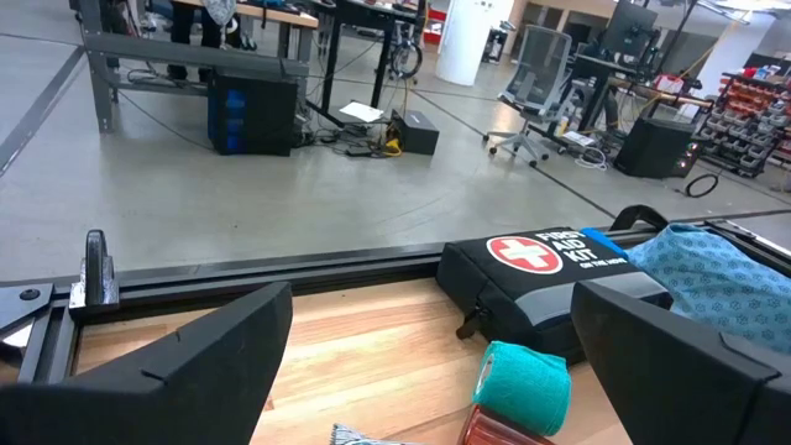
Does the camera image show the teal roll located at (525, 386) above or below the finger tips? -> Below.
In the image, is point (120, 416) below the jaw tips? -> Yes.
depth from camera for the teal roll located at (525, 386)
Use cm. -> 25.1 centimeters.
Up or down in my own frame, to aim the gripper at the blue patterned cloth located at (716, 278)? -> Down.
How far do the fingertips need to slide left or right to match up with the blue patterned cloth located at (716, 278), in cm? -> 32.3 centimeters to the right.
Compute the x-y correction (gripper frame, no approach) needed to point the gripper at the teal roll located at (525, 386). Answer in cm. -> 6.9 centimeters to the right, 12.5 centimeters down.
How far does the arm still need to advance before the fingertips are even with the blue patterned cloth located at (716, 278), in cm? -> 27.8 centimeters.
